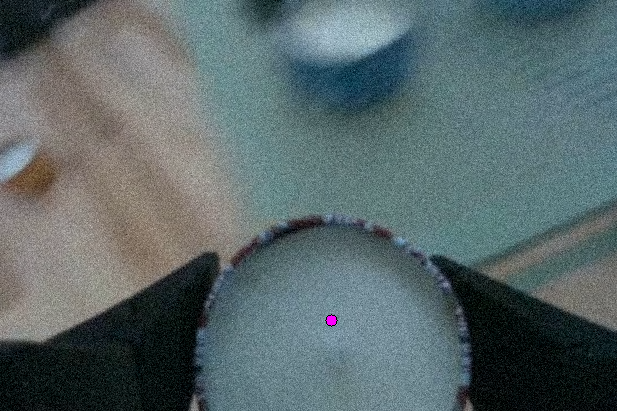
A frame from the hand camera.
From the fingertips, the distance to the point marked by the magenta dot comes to 3.4cm.
